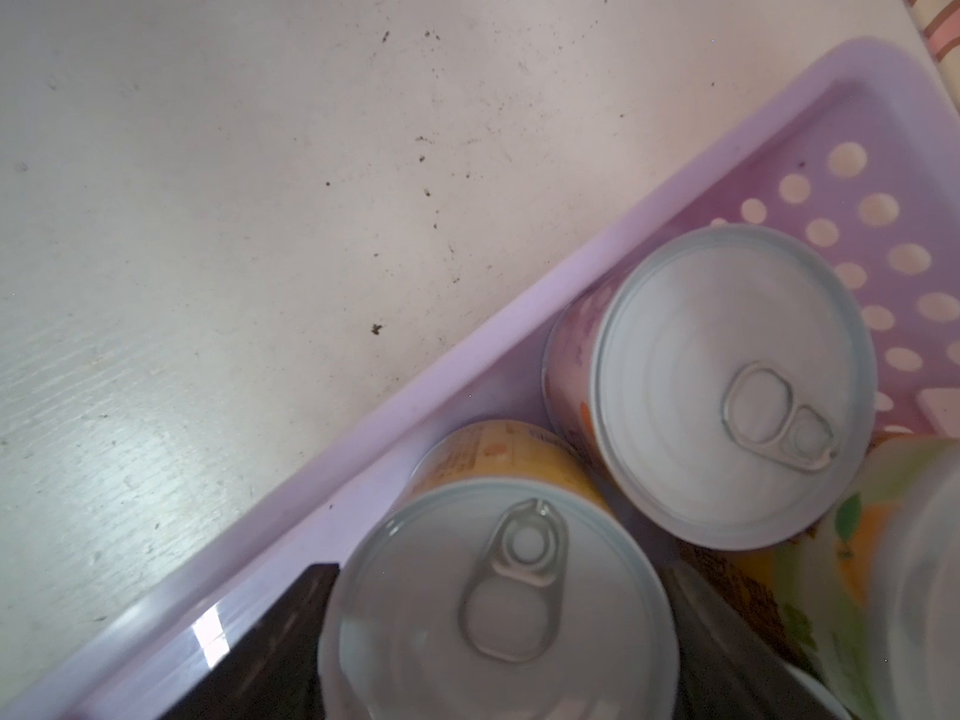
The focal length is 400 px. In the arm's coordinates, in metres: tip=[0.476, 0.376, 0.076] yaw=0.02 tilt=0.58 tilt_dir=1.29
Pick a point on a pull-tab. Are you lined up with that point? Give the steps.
Pull-tab: pixel (800, 443)
Where the gripper would land: (511, 589)
Gap right in the picture ≈ 0.067 m
Gap up in the picture ≈ 0.033 m
Picture right, in the arm's axes = (cos(yaw), sin(yaw)) = (cos(0.02), sin(0.02)) = (1.000, 0.020)
Picture up, in the arm's axes = (-sin(yaw), cos(yaw)) = (-0.020, 1.000)
Move = gap right * picture right + gap up * picture up = 0.067 * (1.000, 0.020) + 0.033 * (-0.020, 1.000) = (0.066, 0.034) m
Target = tip + move = (0.476, 0.376) + (0.066, 0.034) = (0.542, 0.410) m
Length of the move = sqrt(0.066^2 + 0.034^2) = 0.074 m
Lined up (within 0.02 m)? 0.074 >= 0.02, so no
